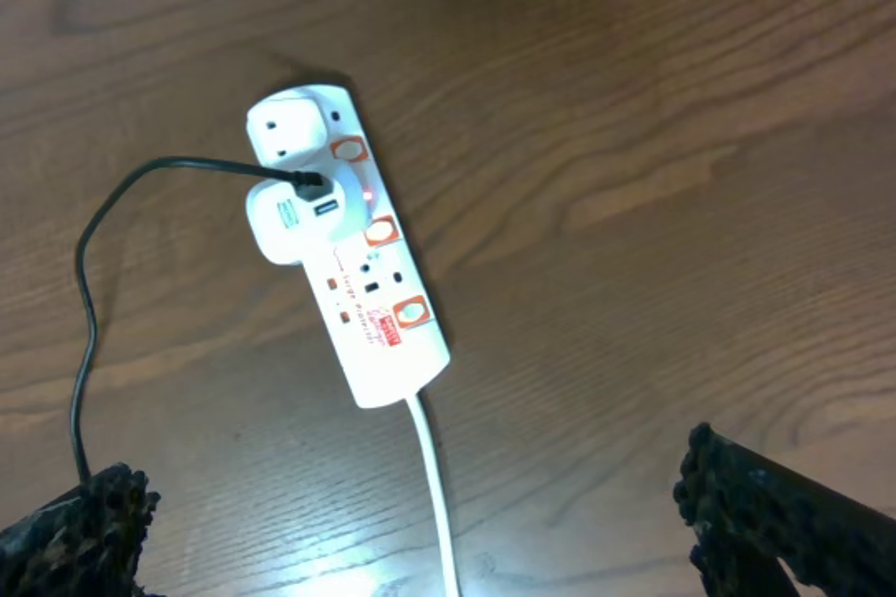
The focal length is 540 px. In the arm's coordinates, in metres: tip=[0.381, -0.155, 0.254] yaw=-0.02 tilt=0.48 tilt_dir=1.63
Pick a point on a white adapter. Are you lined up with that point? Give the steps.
White adapter: pixel (289, 213)
Going straight down, the gripper lands at: (410, 371)
Gap right in the image ≈ -0.068 m
Gap up in the image ≈ 0.092 m
Image right, in the arm's axes = (cos(yaw), sin(yaw)) = (cos(-0.02), sin(-0.02)) = (1.000, -0.020)
Image up, in the arm's axes = (-sin(yaw), cos(yaw)) = (0.020, 1.000)
Move = gap right · image right + gap up · image up = -0.068 · (1.000, -0.020) + 0.092 · (0.020, 1.000) = (-0.066, 0.093) m
New position = tip + move = (0.381, -0.155) + (-0.066, 0.093) = (0.315, -0.062) m
Length of the move = √((-0.066)² + 0.093²) = 0.114 m
Lined up (within 0.02 m)? 0.114 ≥ 0.02, so no
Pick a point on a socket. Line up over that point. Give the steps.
Socket: pixel (349, 274)
Going straight down, the gripper lands at: (410, 371)
Gap right in the image ≈ -0.038 m
Gap up in the image ≈ 0.060 m
Image right, in the arm's axes = (cos(yaw), sin(yaw)) = (cos(-0.02), sin(-0.02)) = (1.000, -0.020)
Image up, in the arm's axes = (-sin(yaw), cos(yaw)) = (0.020, 1.000)
Move = gap right · image right + gap up · image up = -0.038 · (1.000, -0.020) + 0.060 · (0.020, 1.000) = (-0.037, 0.061) m
New position = tip + move = (0.381, -0.155) + (-0.037, 0.061) = (0.344, -0.094) m
Length of the move = √((-0.037)² + 0.061²) = 0.071 m
Lined up to begin with (within 0.02 m)? 0.071 ≥ 0.02, so no
